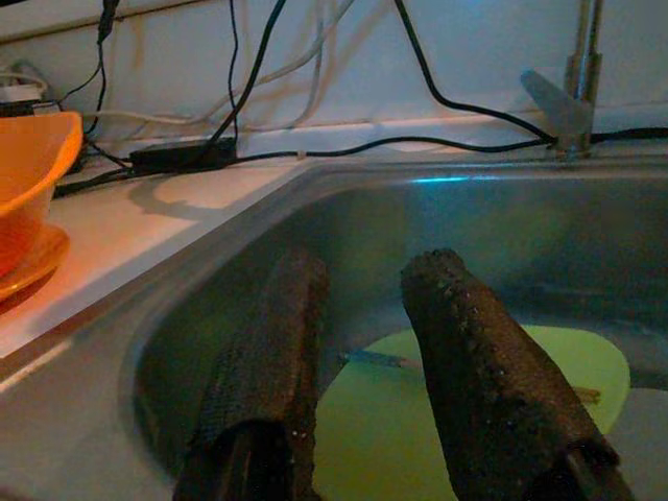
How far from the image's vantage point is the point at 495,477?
0.061m

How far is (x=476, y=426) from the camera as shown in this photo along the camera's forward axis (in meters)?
0.064

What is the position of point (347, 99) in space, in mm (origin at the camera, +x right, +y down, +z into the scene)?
(17, -172, 491)

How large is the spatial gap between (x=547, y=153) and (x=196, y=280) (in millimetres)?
339

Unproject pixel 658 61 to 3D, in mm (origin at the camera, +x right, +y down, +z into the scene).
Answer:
(294, -167, 376)

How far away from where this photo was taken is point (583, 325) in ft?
1.261

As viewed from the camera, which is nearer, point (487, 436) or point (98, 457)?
point (487, 436)

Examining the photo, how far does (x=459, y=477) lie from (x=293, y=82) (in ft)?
1.636

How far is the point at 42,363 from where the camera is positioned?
184 mm

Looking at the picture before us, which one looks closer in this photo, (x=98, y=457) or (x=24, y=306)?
(x=98, y=457)

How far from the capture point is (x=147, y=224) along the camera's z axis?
1.190ft

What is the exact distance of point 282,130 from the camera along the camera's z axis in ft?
1.746

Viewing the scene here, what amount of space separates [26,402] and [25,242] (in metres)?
0.123

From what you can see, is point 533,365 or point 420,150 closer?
point 533,365

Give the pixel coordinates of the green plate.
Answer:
[585, 360]

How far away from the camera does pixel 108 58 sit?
22.94 inches

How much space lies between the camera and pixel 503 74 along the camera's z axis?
41.5 cm

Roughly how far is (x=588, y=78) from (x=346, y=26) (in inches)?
9.71
